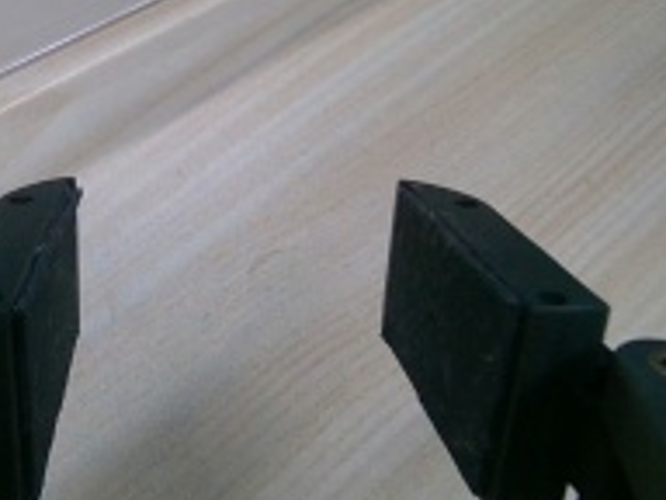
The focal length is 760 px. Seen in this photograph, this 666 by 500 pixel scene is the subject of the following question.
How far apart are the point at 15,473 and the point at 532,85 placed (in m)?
0.163

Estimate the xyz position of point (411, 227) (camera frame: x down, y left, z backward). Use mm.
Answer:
(-3, -9, -95)

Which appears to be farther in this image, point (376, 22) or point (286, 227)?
point (376, 22)

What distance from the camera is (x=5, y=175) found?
5.86 inches

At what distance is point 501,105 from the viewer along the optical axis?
0.638ft

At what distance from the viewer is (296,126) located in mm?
176

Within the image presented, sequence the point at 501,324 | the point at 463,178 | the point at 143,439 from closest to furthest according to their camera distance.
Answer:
the point at 501,324, the point at 143,439, the point at 463,178

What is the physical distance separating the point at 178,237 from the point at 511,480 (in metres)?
0.089

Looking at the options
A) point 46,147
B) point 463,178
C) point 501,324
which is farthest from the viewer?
point 463,178

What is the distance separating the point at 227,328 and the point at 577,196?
0.293ft

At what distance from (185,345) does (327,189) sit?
0.049 metres

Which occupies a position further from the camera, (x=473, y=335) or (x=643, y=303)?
(x=643, y=303)

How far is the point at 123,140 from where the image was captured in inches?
6.35

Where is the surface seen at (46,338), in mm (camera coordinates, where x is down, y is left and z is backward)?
(10, 32, -79)

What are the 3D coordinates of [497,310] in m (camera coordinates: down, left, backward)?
(0.006, -0.016, -0.078)

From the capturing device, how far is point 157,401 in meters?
0.134

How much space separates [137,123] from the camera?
16.5 centimetres

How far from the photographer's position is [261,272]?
154 mm

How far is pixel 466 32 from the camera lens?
205mm

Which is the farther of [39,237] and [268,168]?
[268,168]

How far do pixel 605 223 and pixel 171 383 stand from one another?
0.343ft

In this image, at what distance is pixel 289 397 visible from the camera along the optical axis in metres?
0.141

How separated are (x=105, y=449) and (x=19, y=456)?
0.054 m
